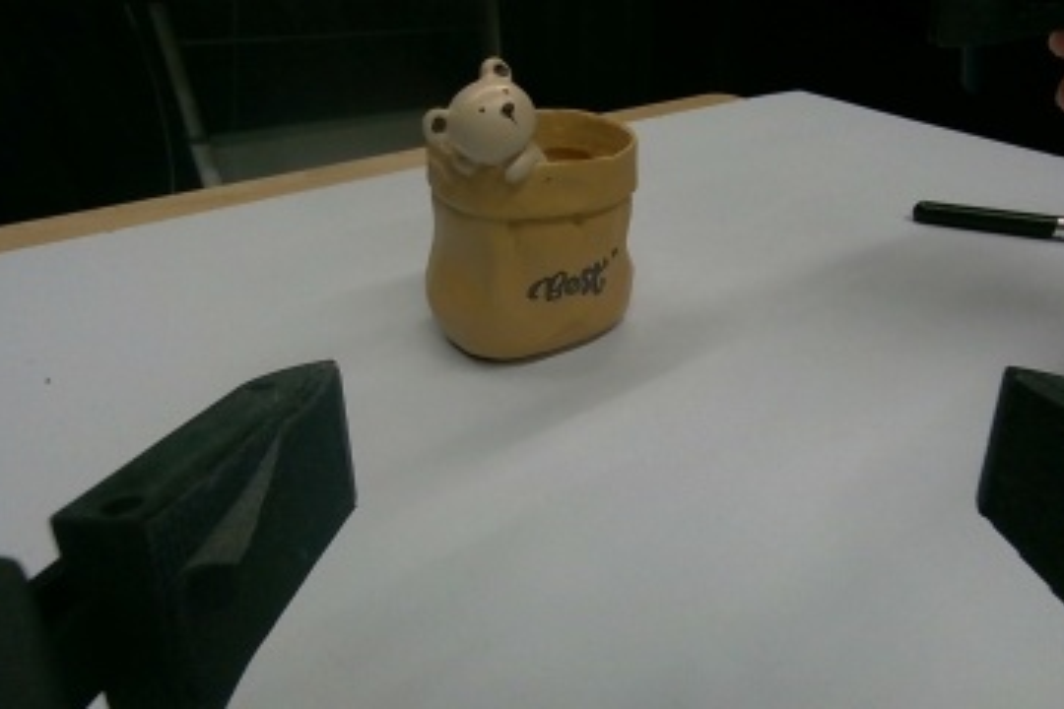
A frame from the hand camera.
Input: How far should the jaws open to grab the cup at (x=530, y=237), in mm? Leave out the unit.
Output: 72
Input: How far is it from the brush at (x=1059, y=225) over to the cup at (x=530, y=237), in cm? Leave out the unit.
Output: 31.3
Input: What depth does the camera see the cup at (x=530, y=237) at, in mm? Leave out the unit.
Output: 221
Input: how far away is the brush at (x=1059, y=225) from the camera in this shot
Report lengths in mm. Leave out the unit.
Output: 356
